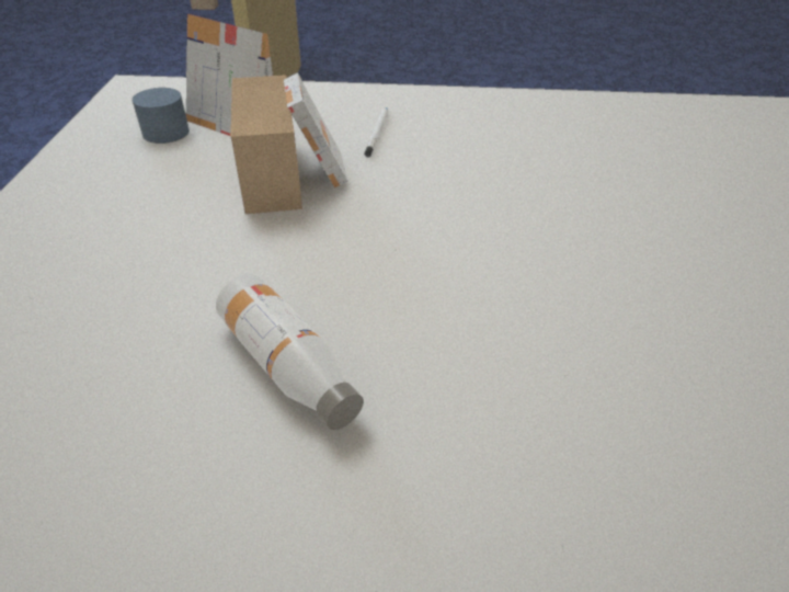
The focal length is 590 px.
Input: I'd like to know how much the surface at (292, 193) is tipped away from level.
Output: 90 degrees.
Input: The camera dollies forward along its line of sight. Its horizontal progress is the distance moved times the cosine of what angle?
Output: 42 degrees.
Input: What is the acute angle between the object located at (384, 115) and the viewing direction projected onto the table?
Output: 9 degrees.
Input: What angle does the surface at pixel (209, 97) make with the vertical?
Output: 18 degrees.
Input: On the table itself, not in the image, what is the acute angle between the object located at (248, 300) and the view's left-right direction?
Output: 51 degrees.
